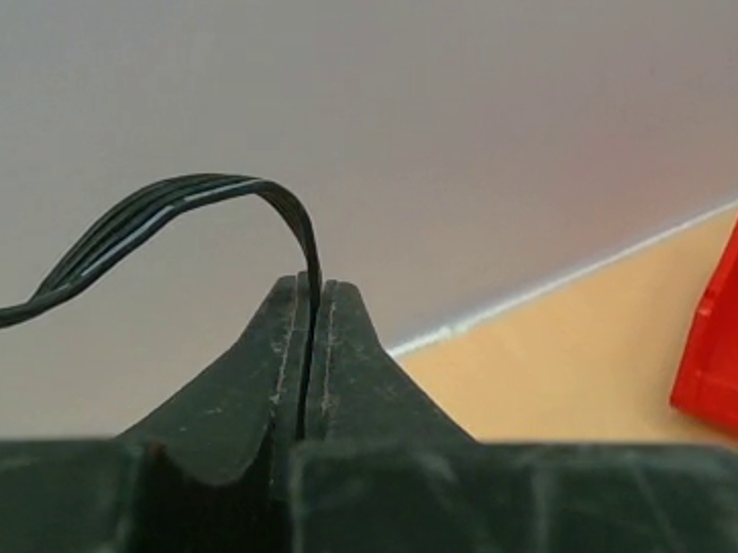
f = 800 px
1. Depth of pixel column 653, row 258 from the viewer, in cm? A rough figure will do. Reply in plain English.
In camera coordinates, pixel column 653, row 258 has a depth of 67 cm.
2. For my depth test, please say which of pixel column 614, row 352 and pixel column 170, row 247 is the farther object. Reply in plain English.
In terms of distance to the camera, between pixel column 614, row 352 and pixel column 170, row 247 the larger belongs to pixel column 614, row 352.
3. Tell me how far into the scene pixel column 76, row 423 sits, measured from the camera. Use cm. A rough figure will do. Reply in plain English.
Pixel column 76, row 423 appears at a camera distance of 53 cm.
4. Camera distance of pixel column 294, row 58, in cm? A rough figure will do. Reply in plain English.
In this image, the depth of pixel column 294, row 58 is roughly 43 cm.
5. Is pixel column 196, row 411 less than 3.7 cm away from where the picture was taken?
No
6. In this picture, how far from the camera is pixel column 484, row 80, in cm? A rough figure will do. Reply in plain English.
Along the camera's viewing axis, pixel column 484, row 80 is 50 cm out.
